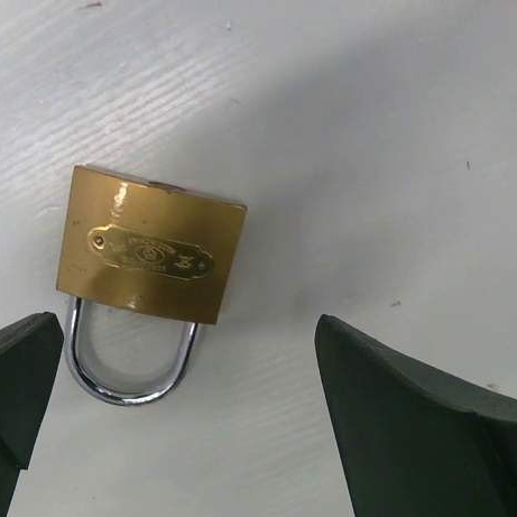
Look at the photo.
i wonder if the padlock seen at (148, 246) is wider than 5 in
No
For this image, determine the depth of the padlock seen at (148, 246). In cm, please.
16.7 cm
